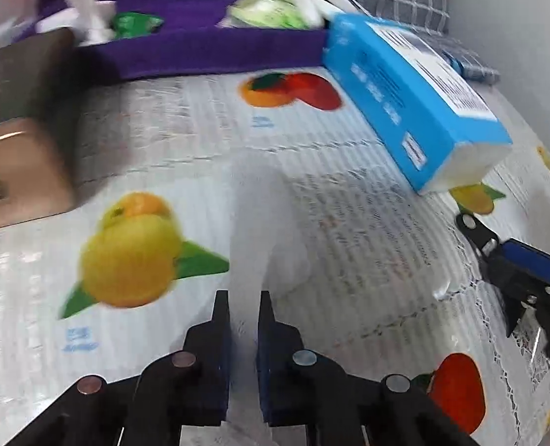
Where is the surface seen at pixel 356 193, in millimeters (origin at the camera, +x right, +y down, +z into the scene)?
(50, -18, 180)

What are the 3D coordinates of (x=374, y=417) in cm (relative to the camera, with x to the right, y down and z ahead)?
(2.7, 5.0, 6.3)

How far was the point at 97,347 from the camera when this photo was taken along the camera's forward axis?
0.108 metres

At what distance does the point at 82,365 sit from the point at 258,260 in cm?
9.7

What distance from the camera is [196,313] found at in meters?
0.126

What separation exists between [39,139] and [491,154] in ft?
0.870

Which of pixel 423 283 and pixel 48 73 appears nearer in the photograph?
pixel 48 73

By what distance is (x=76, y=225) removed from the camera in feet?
0.446

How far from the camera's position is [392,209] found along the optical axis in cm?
17.9

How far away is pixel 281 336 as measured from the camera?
9.0cm

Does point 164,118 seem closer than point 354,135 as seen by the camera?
Yes

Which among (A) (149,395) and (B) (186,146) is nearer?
(A) (149,395)

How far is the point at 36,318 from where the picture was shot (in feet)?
0.349

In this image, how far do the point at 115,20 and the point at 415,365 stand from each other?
38.6 centimetres

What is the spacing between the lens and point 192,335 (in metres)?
0.088

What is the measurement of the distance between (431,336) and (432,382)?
0.026 metres

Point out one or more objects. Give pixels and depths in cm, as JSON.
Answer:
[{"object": "white tissue", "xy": [270, 226], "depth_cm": 15.6}]

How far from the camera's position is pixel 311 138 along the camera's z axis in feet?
0.649
